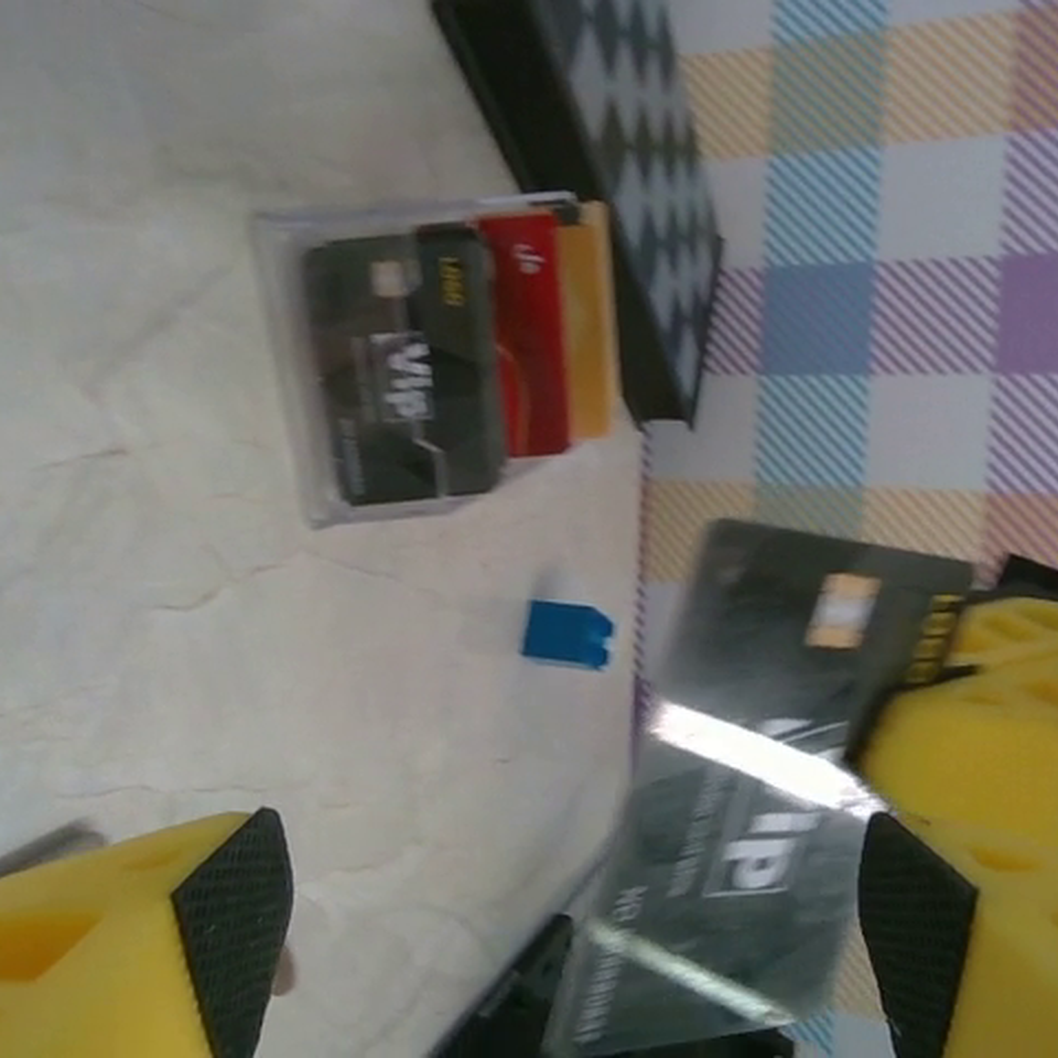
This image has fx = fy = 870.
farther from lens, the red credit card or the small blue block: the small blue block
